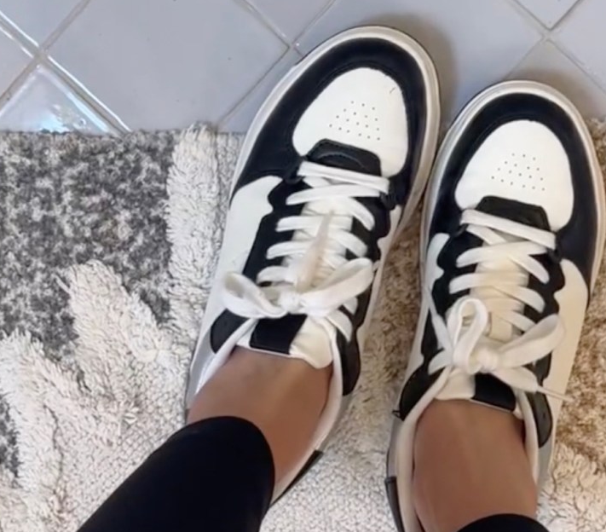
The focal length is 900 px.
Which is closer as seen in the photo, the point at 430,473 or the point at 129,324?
the point at 430,473

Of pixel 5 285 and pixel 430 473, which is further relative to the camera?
pixel 5 285

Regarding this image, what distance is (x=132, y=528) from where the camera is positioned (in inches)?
20.0

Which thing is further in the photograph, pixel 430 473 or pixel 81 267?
pixel 81 267

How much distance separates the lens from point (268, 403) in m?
0.67

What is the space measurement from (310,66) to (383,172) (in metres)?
0.11

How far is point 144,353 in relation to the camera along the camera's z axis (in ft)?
2.67

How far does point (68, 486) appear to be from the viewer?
0.82 meters

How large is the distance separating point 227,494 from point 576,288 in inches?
14.5

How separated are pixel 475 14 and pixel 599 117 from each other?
0.14 m

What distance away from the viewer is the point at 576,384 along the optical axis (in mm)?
779

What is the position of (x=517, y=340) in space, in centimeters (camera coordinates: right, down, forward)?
(17, 6, 70)

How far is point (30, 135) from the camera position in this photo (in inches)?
31.9

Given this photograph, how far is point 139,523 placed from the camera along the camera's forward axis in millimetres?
512

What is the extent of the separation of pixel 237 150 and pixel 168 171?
0.21 feet

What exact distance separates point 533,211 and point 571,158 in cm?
5

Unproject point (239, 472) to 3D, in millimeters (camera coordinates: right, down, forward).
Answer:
(-41, 132, 573)

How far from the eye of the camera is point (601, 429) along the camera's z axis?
776mm

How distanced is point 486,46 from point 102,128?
345mm

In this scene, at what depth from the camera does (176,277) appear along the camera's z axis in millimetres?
808

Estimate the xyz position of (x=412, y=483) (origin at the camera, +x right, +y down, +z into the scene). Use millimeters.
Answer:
(84, 168, 688)
